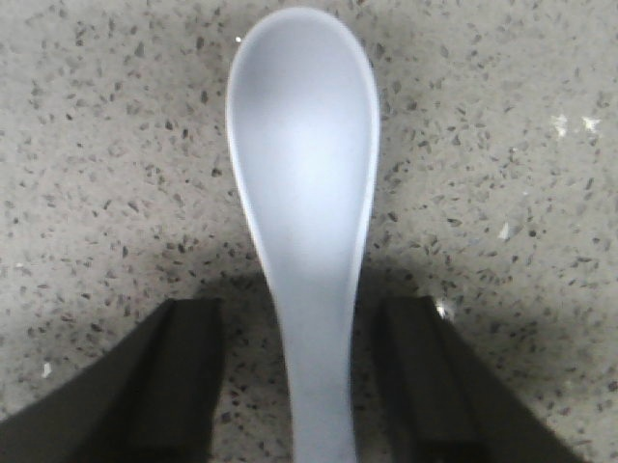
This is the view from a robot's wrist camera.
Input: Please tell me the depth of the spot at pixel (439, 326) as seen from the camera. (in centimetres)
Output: Around 9.4cm.
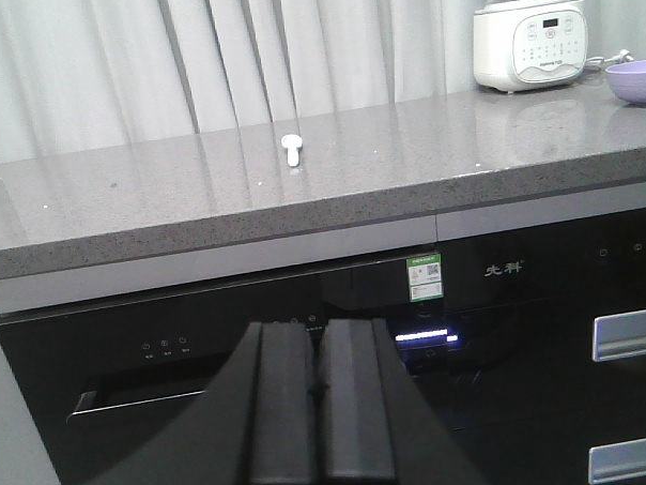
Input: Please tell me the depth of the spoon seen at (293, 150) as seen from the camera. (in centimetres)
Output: Around 85.3cm.
